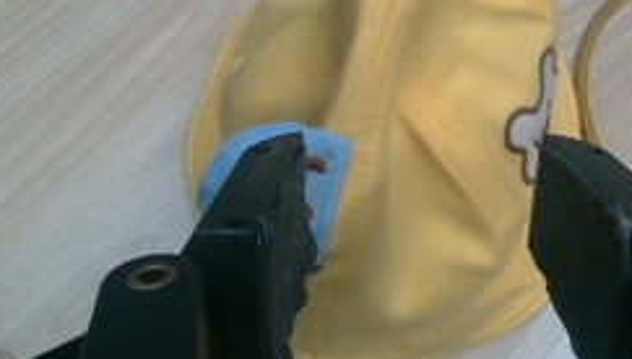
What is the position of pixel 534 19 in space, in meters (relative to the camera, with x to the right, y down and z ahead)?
(0.075, -0.055, 0.185)

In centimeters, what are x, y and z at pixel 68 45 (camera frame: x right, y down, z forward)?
(-12.9, -7.1, 30.8)

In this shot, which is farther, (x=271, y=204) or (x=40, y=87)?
(x=40, y=87)

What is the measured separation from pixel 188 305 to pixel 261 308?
0.013m

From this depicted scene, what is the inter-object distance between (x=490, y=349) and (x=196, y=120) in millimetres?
175

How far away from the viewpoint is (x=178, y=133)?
0.289 meters

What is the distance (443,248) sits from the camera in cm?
18.4

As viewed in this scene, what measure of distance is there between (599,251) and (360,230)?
0.092 m

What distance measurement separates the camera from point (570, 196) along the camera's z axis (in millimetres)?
88

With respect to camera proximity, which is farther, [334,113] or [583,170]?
[334,113]

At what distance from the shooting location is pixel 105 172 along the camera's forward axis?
28.7 cm

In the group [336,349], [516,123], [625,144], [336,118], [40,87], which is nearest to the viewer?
[336,118]

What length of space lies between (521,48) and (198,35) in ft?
0.589

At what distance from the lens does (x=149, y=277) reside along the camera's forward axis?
7.5 cm

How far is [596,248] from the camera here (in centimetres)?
7.9

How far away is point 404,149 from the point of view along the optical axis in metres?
0.175

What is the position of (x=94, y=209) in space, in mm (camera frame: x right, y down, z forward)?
(-105, 14, 283)

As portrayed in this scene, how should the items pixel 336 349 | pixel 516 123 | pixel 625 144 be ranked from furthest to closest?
pixel 625 144
pixel 336 349
pixel 516 123

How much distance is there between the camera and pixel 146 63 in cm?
30.0

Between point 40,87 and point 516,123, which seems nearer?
point 516,123

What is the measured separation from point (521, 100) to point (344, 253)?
7.7cm

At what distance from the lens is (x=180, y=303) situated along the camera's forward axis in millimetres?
69

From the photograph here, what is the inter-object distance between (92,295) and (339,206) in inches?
6.42
